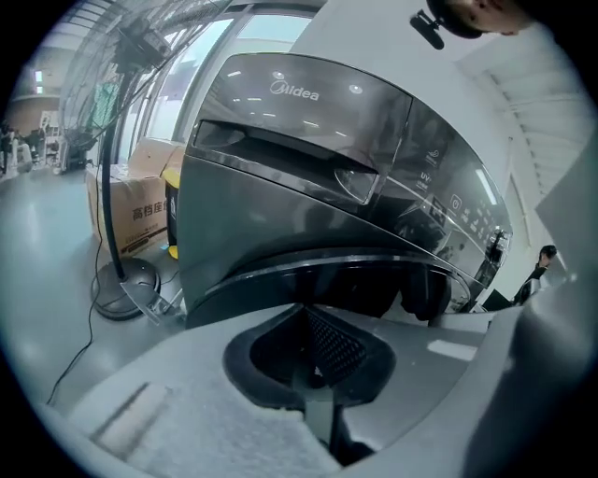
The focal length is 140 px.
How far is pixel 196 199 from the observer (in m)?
0.129

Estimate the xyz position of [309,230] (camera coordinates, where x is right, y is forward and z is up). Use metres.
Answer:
(0.008, 0.123, 0.006)

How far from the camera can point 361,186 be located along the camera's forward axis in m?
0.104

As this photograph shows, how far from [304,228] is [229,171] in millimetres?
86

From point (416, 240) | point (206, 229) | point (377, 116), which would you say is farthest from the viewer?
point (206, 229)

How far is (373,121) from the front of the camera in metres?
0.085

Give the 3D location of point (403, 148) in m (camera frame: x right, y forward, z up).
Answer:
(0.083, 0.089, 0.071)

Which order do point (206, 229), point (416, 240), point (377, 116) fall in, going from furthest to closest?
1. point (206, 229)
2. point (416, 240)
3. point (377, 116)

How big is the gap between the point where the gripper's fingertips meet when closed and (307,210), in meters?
0.076

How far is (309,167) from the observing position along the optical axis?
0.105 meters

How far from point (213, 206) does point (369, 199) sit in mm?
146

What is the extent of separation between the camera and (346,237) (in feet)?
0.392

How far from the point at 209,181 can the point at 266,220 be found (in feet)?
0.235

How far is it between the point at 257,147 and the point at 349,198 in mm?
88

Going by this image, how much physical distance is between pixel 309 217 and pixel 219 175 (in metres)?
0.095

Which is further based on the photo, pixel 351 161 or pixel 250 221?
pixel 250 221

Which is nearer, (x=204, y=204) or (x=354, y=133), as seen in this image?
(x=354, y=133)

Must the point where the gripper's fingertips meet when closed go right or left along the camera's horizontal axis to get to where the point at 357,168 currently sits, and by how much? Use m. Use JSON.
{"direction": "right", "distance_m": 0.036}

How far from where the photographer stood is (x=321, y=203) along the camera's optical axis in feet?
0.371

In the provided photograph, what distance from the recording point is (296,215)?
0.120 metres

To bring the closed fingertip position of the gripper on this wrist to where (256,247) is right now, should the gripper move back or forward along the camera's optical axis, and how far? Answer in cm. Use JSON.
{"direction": "forward", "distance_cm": 2.8}

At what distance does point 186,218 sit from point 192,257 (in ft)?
0.173

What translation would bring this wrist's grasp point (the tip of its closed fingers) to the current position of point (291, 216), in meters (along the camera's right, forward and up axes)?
(-0.016, 0.011, 0.071)

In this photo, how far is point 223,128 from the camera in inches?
3.99

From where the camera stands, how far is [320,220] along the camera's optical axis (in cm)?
11.9

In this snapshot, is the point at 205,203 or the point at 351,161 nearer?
the point at 351,161

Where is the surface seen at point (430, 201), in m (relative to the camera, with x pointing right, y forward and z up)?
(0.117, 0.099, 0.032)
